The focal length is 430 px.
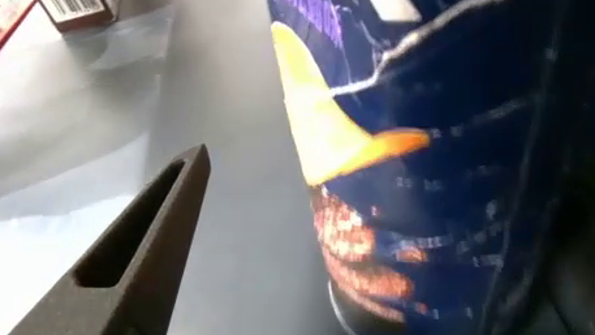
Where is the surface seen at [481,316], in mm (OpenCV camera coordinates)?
(44, 36, 97)

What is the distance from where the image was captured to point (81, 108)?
0.280m

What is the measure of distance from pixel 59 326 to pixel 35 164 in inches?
8.10

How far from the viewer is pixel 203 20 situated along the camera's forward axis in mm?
334

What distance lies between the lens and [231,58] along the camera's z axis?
289mm

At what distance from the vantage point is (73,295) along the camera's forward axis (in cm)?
7.9

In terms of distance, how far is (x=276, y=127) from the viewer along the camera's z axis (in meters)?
0.233

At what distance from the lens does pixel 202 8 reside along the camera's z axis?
34.9cm

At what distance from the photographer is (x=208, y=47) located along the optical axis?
30.4 cm

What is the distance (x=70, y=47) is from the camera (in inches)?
13.45

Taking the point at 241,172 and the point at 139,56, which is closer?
the point at 241,172

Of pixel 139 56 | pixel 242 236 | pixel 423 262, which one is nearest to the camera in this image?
pixel 423 262

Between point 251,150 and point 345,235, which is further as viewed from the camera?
point 251,150

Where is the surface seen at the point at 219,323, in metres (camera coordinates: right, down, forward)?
(-0.029, 0.059, 0.164)

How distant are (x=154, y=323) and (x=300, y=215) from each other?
10.4 centimetres

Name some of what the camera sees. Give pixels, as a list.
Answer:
- can (451, 174)

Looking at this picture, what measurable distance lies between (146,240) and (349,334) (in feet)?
0.296

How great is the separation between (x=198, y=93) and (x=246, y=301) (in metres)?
0.145
